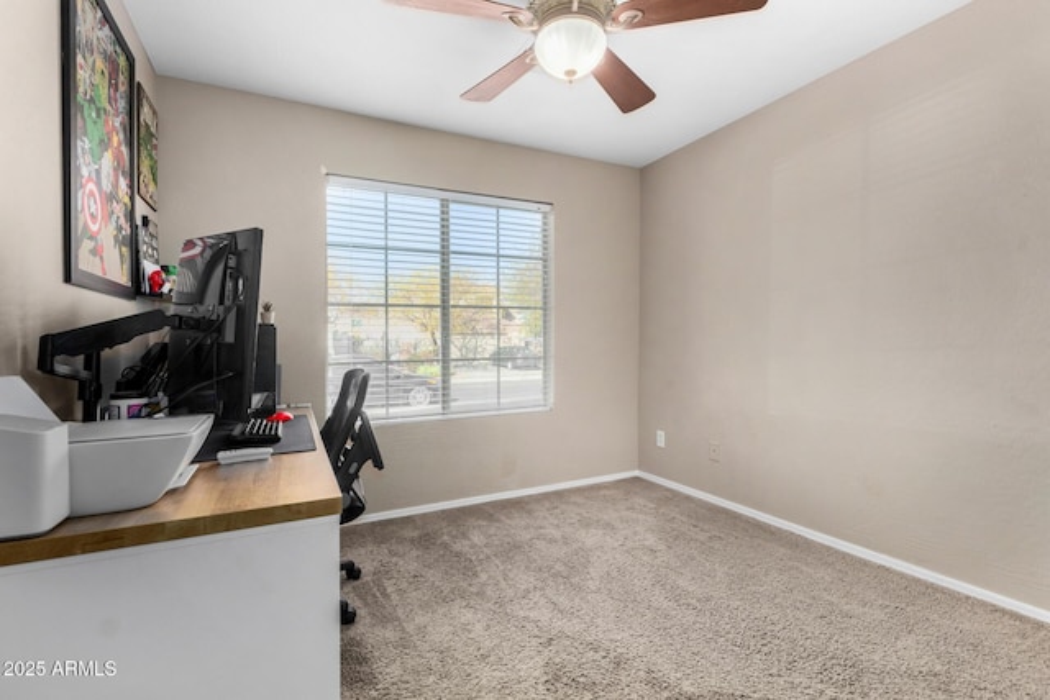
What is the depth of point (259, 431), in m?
1.356
